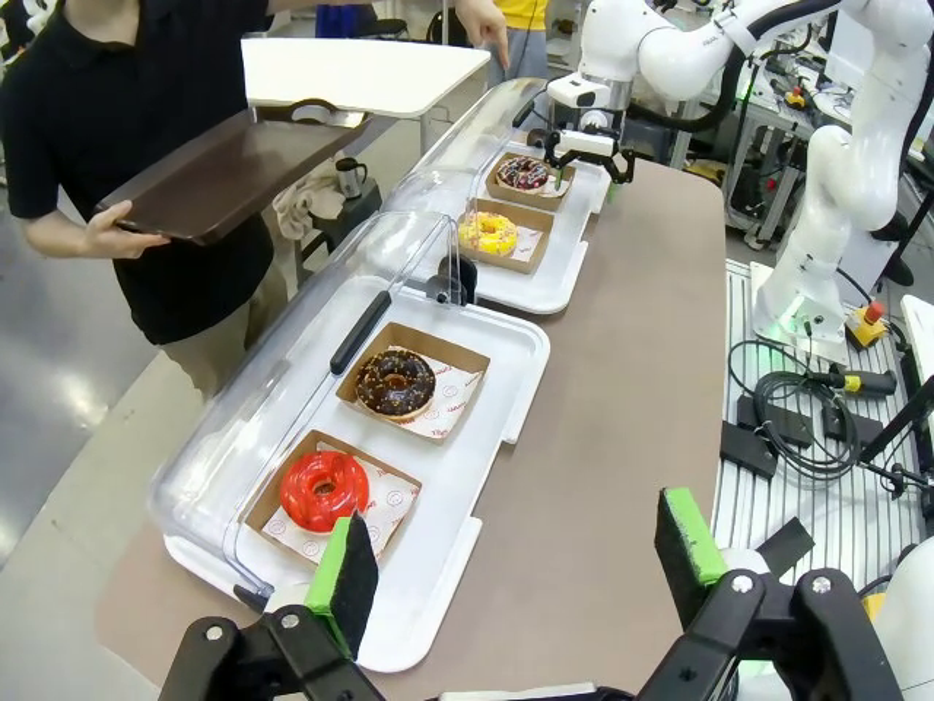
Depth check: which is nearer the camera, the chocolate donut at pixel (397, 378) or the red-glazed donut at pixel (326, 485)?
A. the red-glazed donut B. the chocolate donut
A. the red-glazed donut

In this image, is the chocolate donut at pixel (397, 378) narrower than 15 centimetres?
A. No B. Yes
B. Yes

